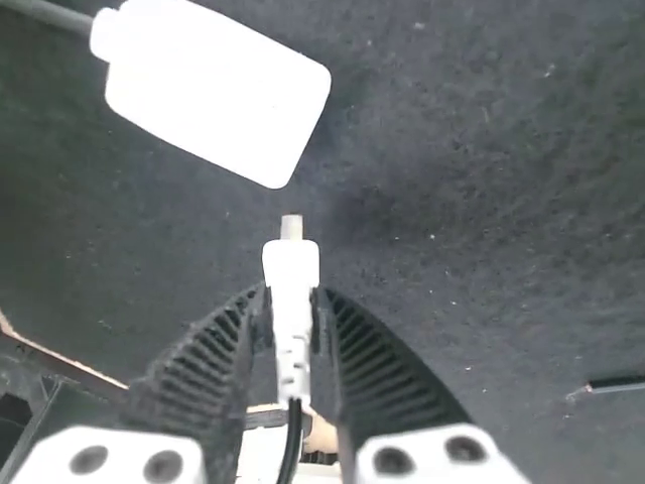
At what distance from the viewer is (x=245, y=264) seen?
164 mm

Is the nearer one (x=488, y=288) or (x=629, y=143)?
(x=629, y=143)

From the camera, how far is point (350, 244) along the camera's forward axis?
154mm

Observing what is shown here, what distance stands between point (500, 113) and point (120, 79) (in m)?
0.097

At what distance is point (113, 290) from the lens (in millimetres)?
177

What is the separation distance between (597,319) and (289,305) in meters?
0.123

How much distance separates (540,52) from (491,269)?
7.2 centimetres

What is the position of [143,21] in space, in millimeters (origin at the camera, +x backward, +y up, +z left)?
(-102, 47, 38)

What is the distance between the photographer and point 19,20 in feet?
0.382

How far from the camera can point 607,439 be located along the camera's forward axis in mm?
221

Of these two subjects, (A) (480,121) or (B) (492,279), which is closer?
(A) (480,121)

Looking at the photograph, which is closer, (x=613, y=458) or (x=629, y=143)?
(x=629, y=143)

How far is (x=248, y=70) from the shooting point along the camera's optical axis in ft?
0.348

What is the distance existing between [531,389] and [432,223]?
104mm

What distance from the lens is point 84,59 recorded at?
122 mm

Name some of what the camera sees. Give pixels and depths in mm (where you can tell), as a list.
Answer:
- white outlet socket block [214, 90]: 108 mm
- small white plug [290, 266]

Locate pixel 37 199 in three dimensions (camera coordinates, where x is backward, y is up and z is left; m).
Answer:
(-0.152, 0.012, 0.092)

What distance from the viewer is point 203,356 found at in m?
0.095
